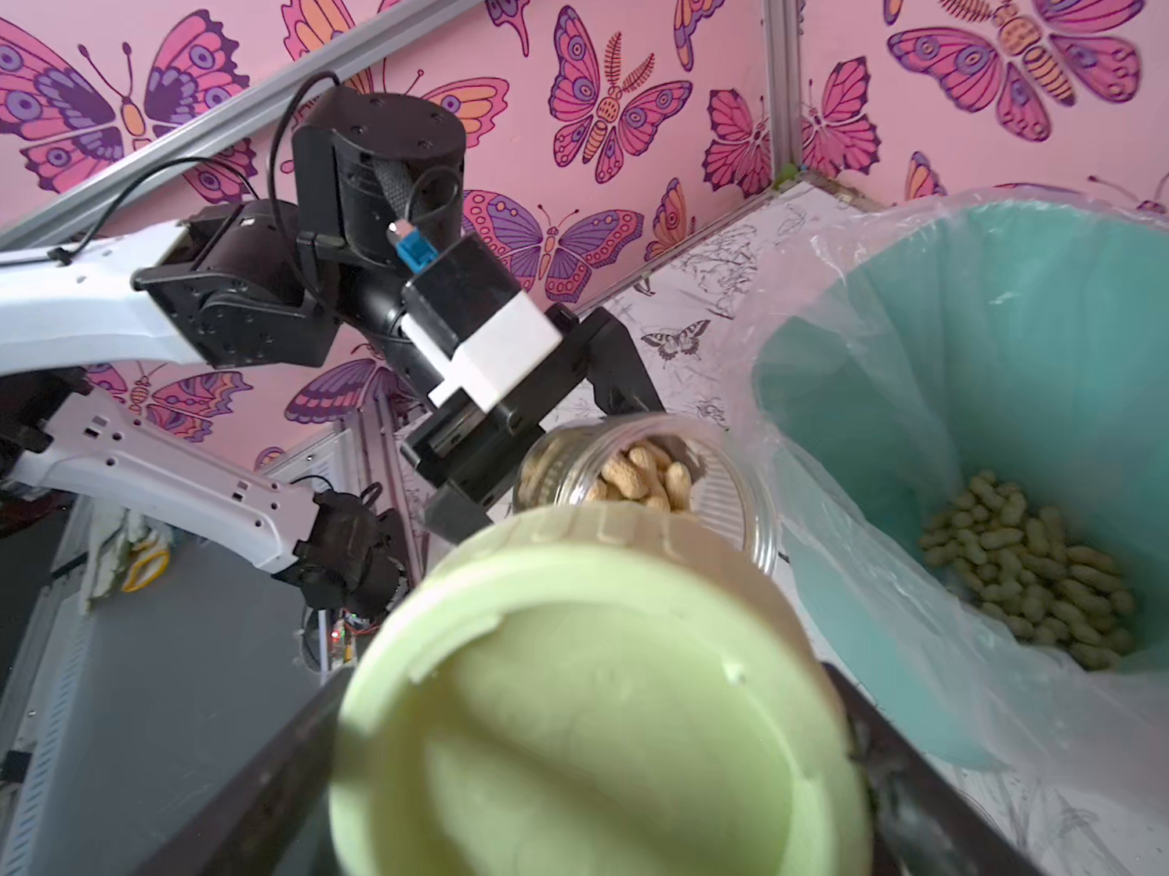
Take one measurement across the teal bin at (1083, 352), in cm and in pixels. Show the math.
Actual size ≈ 25.8 cm
Opposite edges: (1048, 202), (1048, 771)
Size in the image = 771 - 202 = 569 px
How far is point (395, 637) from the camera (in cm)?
7.5
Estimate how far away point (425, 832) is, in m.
0.084
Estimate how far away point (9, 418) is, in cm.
34.1
